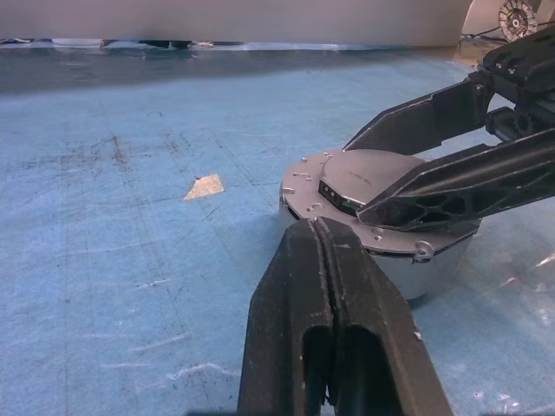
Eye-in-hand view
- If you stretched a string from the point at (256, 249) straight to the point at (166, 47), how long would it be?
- Somewhere around 56.6 cm.
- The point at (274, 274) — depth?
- Roughly 7.2 cm from the viewpoint.
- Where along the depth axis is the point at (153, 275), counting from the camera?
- Maybe 16.2 cm.
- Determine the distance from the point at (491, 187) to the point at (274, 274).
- I'd say 8.8 cm.
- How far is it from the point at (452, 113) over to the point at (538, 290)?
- Close to 9.4 cm.
